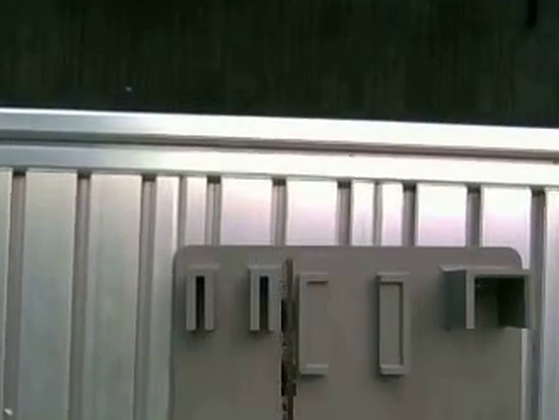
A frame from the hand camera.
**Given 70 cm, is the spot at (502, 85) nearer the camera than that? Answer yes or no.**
No.

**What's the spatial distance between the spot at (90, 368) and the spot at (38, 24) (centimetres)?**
101.6 cm.

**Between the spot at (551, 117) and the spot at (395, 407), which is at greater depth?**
The spot at (551, 117).

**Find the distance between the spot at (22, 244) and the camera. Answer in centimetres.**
39.9 cm.

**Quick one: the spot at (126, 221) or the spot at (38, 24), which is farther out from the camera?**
The spot at (38, 24).

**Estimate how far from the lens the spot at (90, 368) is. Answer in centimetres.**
39.2 cm.

